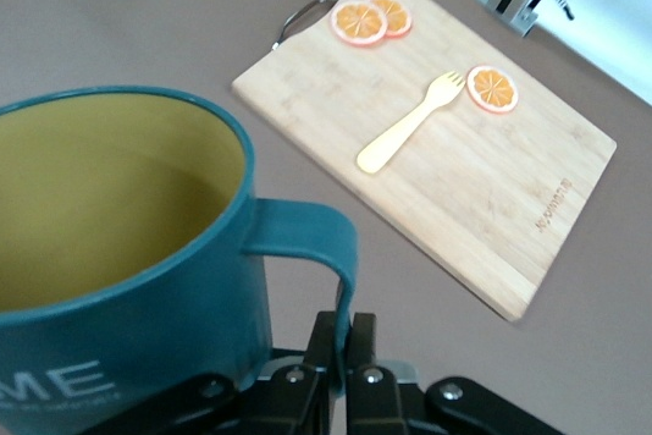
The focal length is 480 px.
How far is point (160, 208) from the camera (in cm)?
15.2
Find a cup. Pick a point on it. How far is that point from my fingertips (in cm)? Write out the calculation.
Where the fingertips would meet: at (345, 359), depth ≈ 16.4 cm
Cup: at (128, 232), depth ≈ 15.6 cm
Forward = object depth - fingertip depth = 15.6 - 16.4 = -0.8 cm
Right of the fingertips ≈ -7.1 cm
Down from the fingertips ≈ -4.5 cm
Distance = √(forward² + right² + down²) = √((-0.8)² + (-7.1)² + (-4.5)²) = 8.4 cm
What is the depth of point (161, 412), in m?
0.104
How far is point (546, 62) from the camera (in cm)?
55.5
